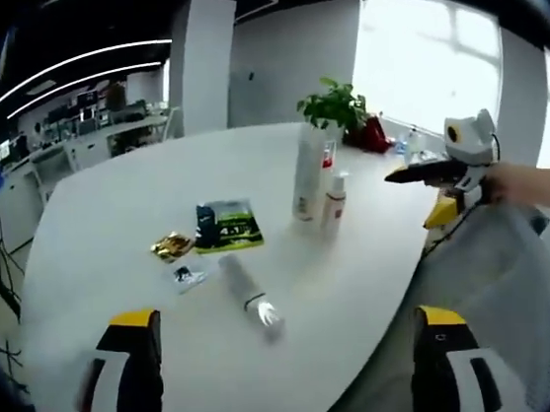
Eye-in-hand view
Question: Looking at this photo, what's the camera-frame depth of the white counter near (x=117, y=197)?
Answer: 47.0cm

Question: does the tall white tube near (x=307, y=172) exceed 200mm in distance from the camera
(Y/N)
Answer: Y

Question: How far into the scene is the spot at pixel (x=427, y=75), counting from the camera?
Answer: 149.1cm

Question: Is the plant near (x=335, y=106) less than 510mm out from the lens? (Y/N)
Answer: N

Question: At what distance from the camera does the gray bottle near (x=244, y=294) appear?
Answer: 23.3cm

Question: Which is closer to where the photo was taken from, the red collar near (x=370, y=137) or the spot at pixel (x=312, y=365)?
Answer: the spot at pixel (x=312, y=365)

